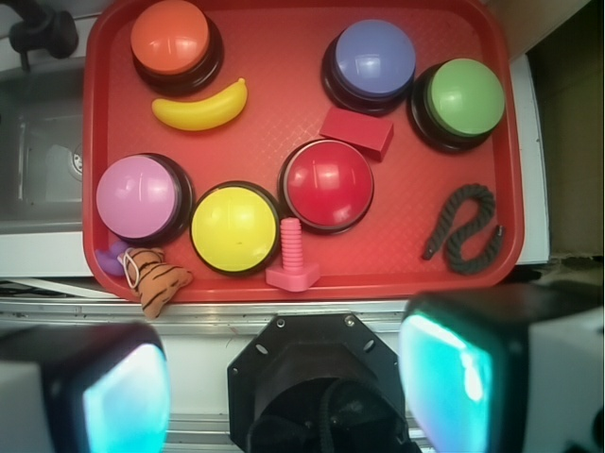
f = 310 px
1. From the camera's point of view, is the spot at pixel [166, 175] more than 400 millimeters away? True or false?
False.
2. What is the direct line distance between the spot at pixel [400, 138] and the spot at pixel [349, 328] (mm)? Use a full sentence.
Taking depth into account, the spot at pixel [400, 138] and the spot at pixel [349, 328] are 182 millimeters apart.
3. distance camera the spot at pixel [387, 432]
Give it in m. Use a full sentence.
From the viewpoint of this photo, the spot at pixel [387, 432] is 0.182 meters away.
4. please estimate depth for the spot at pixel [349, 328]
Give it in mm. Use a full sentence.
In camera coordinates, the spot at pixel [349, 328] has a depth of 264 millimeters.
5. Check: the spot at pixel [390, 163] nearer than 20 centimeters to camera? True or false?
False.
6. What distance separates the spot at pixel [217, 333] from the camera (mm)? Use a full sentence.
Along the camera's viewing axis, the spot at pixel [217, 333] is 281 millimeters out.
